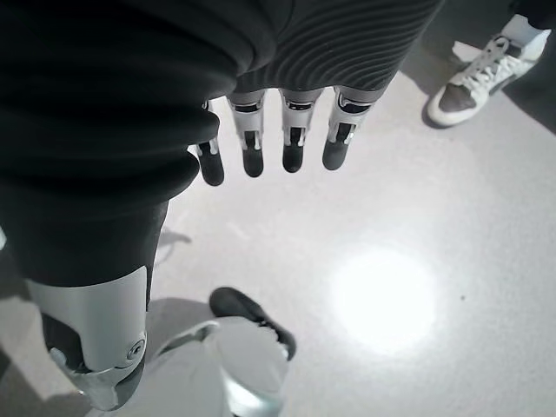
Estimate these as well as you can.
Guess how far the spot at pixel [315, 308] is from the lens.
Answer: Approx. 56 cm
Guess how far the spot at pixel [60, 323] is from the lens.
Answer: Approx. 6 cm
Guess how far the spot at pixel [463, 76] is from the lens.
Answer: Approx. 61 cm
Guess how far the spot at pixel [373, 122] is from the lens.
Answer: Approx. 67 cm
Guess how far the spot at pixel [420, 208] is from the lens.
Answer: Approx. 61 cm
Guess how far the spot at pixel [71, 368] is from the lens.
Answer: Approx. 6 cm
